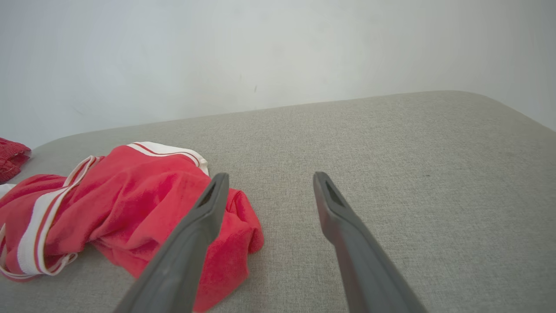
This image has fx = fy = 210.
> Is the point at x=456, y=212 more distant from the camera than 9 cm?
yes
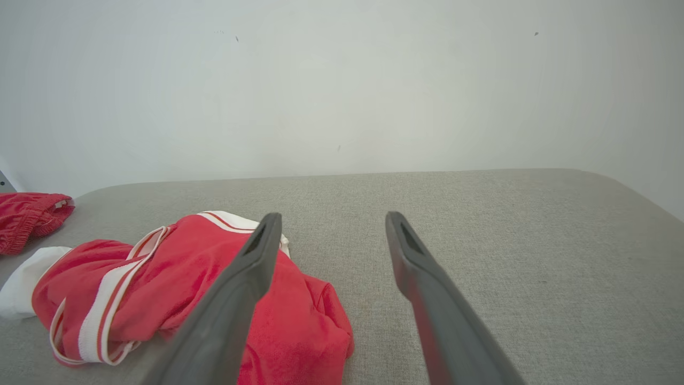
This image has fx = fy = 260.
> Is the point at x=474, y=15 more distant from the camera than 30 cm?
yes
